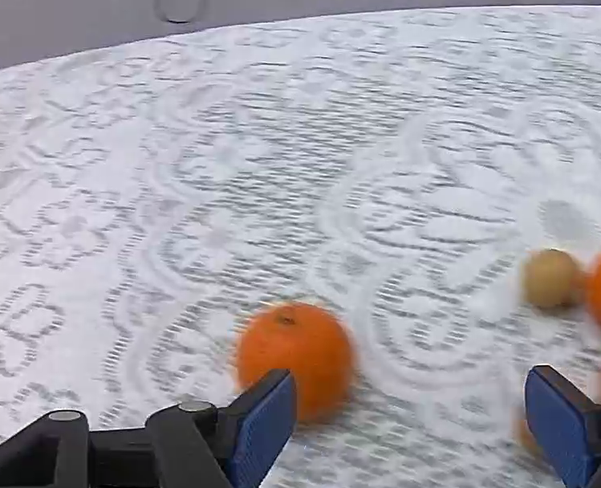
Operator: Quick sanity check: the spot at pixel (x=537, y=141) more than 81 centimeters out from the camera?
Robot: No
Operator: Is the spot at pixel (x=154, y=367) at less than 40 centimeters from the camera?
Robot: Yes
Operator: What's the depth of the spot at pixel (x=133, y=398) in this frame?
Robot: 23.8 centimeters
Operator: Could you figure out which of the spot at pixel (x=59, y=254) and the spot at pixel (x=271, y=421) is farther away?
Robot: The spot at pixel (x=59, y=254)
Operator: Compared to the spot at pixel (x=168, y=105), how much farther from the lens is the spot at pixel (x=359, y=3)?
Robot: 107.8 centimeters
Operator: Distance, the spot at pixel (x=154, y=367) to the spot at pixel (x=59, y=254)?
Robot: 10.5 centimeters
